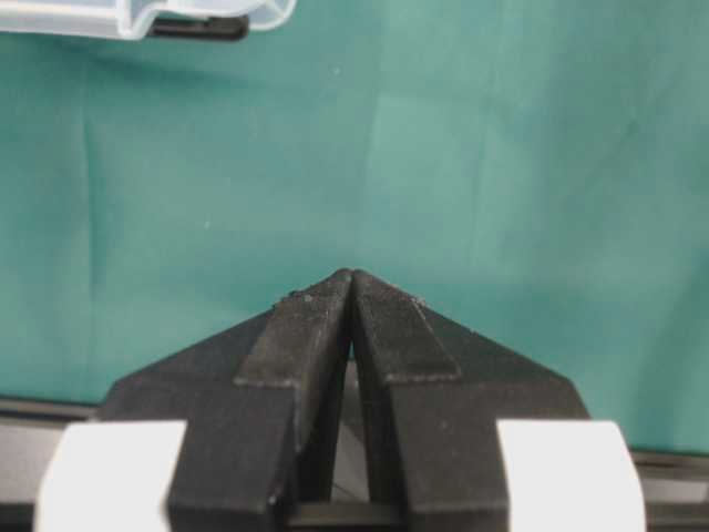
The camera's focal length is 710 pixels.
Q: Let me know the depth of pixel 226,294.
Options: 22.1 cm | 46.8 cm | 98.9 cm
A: 46.8 cm
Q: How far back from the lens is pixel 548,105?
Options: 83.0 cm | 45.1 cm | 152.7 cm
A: 45.1 cm
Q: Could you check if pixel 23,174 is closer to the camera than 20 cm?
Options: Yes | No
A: No
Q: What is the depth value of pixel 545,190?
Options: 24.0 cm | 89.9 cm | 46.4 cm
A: 46.4 cm
